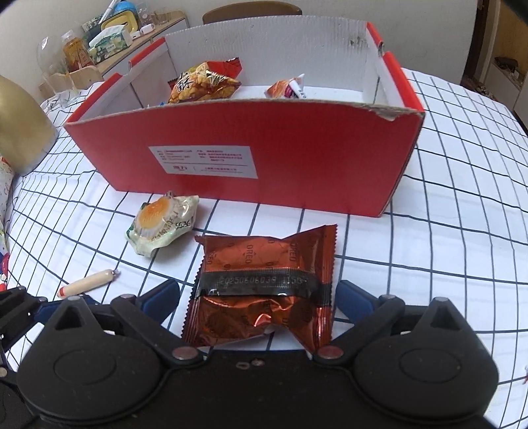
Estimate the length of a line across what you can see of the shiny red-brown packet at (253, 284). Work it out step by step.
Actual span ≈ 8.0 cm
Edges: (195, 282), (331, 289)
Span in pixels = sqrt((331 - 195)^2 + (289 - 282)^2) = 136 px
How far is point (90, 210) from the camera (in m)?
0.24
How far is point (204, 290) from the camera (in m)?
0.14
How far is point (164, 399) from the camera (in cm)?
4.0
